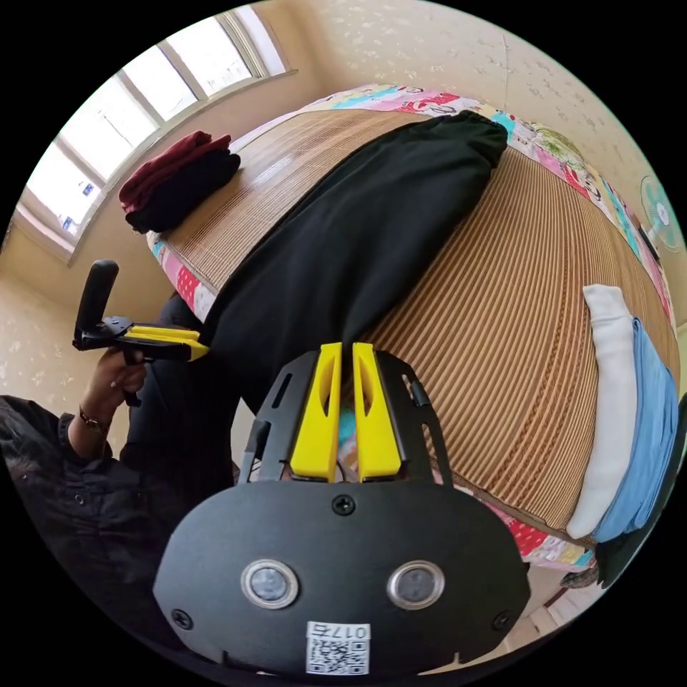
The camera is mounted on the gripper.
1. Tell me how far into the scene point (416, 507) sits, measured from the camera. Report lengths in centimeters. Round it. Digits only.
4
2. Depth of point (391, 451) from the viewer, in centimeters? Round it. Digits only.
6
3. Which of point (416, 338) and point (393, 497) is at the greater distance from the camera?
point (416, 338)
